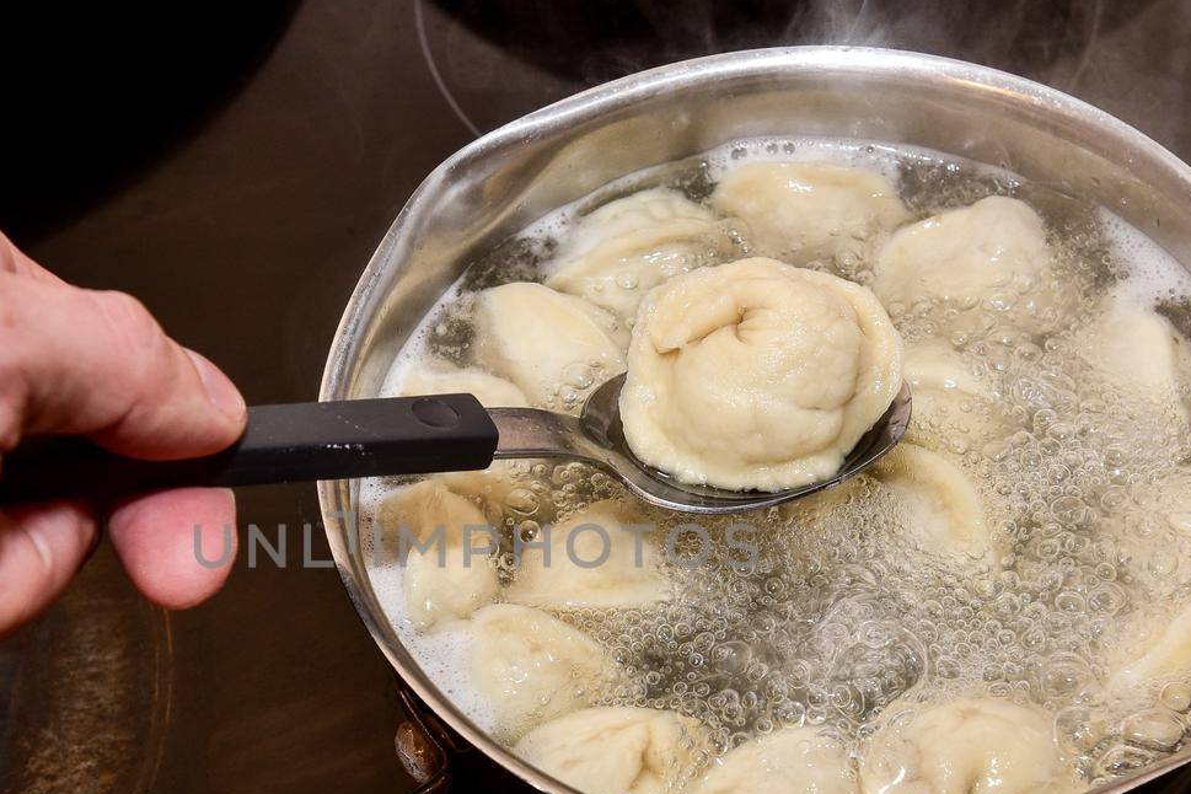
Q: Tell me the distance from the viewpoint to the spoon bowl. Measure in cm. Leave out the unit.
A: 31.2
Q: From where this photo was taken, how far away is the pot rim in cm? Leave out the unit.
A: 33.8
Q: between the spot at (696, 745) and the spot at (747, 97) which is further from camera
A: spot at (747, 97)
Q: I want to know how far the dumpling at (757, 375) is from the camera. Measure in cm. Leave out the unit.
A: 29.8
Q: between the metal spoon and the spot at (543, 219) which is further from camera
A: spot at (543, 219)
Q: From where this photo was taken, how far away is the spot at (274, 74) in cm? Leave out the unit.
A: 41.2
